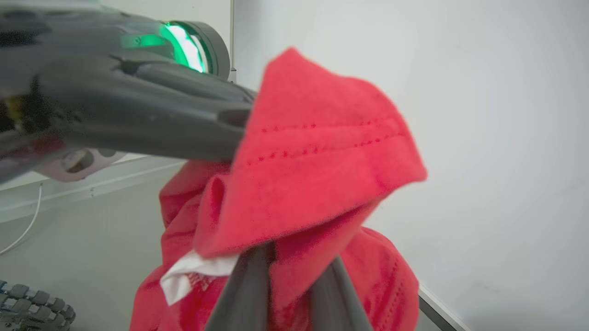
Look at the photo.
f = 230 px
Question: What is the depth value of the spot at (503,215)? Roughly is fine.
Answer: About 42cm.

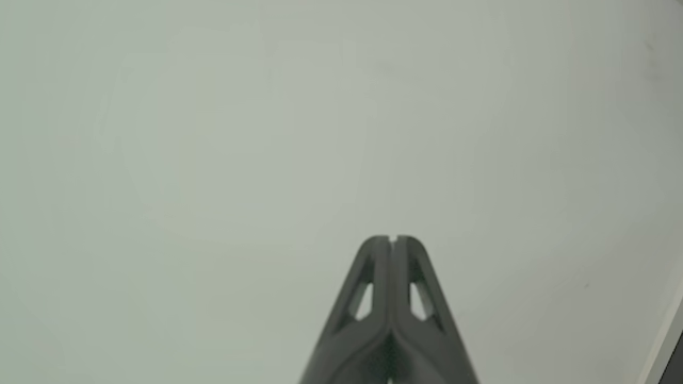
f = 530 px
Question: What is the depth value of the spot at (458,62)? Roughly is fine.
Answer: About 54cm.

